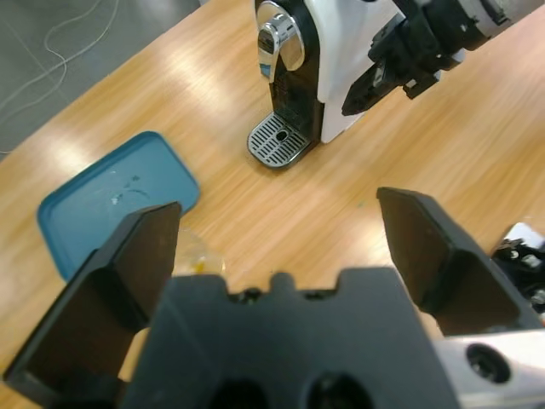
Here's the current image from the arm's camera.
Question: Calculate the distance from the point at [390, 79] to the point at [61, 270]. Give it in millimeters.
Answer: Roughly 504 millimetres in a straight line.

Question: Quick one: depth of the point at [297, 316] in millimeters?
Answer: It's roughly 50 millimetres from the lens.

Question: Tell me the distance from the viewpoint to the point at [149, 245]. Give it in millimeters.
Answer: That's 92 millimetres.

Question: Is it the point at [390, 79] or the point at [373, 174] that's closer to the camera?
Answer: The point at [390, 79] is nearer the lens.

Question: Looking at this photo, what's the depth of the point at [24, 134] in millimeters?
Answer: Approximately 1432 millimetres.

